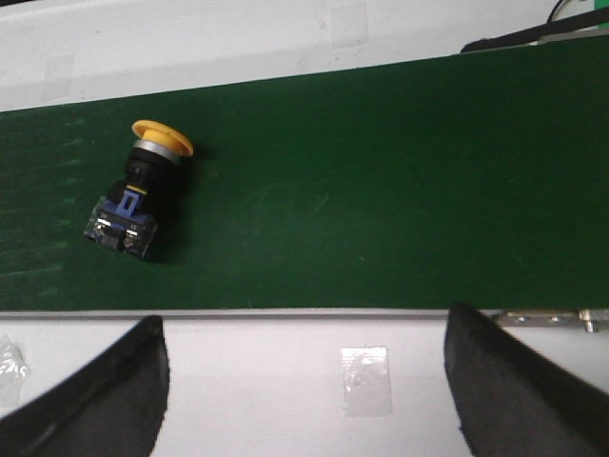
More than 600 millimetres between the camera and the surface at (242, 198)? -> no
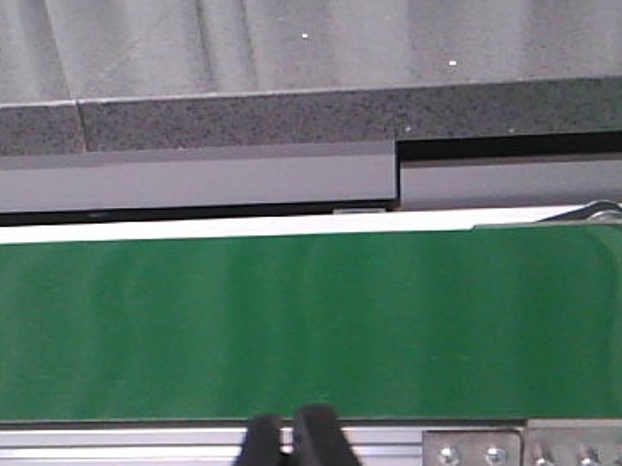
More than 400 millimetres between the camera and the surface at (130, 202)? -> yes
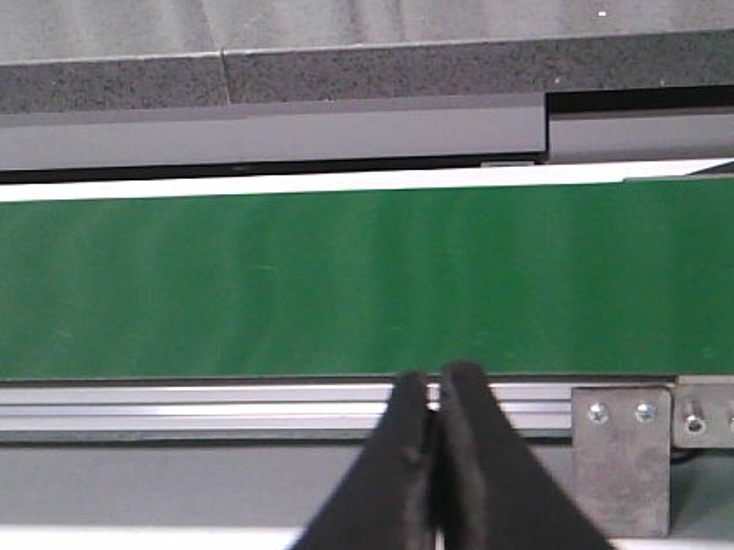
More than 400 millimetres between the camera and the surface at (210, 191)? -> yes
